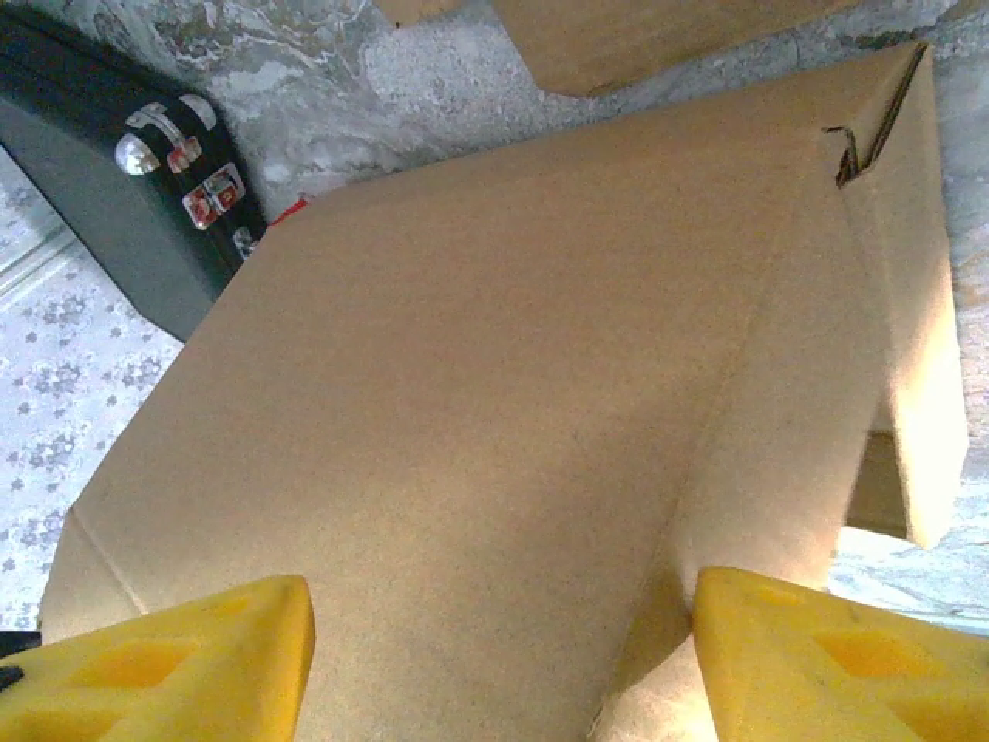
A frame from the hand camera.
Operator: My fingers need to get to the paper box seen at (464, 387). Left or right, up or down, forward or back, by how much each? Roughly is fine. Write numbers in words.
Robot: Left one centimetre; up one centimetre; forward six centimetres.
